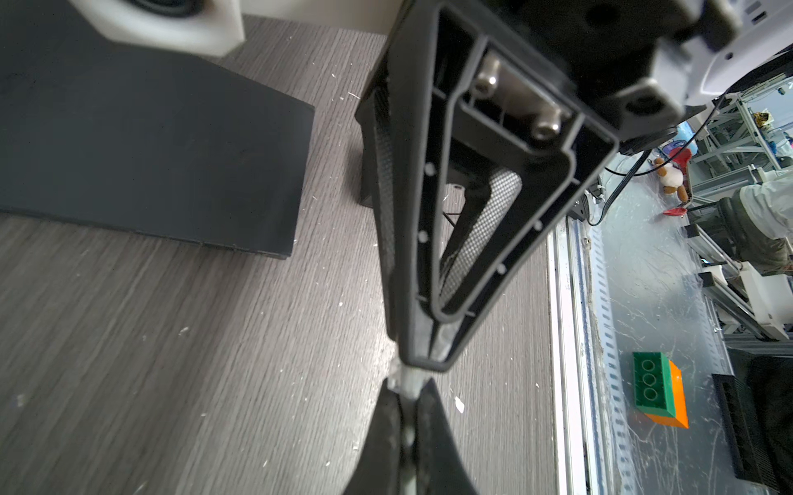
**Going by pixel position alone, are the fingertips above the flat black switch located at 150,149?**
No.

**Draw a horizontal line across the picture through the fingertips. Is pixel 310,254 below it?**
No.

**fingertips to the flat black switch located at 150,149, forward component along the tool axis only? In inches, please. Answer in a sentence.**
In the gripper's forward direction, the gap from the tips to the flat black switch located at 150,149 measures 3.1 inches.

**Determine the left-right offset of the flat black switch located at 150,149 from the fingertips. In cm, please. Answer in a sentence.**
The lateral move that lines the hand up with the flat black switch located at 150,149 is 12.4 centimeters to the left.

